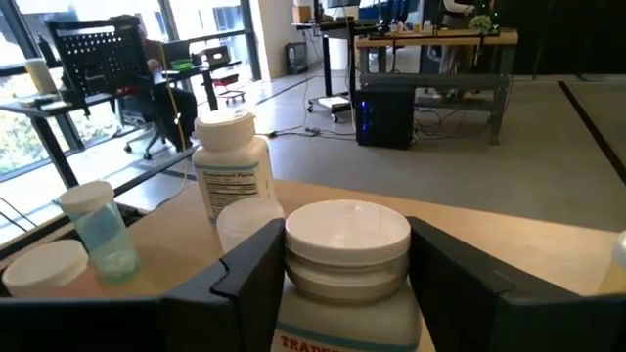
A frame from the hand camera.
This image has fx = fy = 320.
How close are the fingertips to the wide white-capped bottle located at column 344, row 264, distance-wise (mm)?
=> ~26 mm
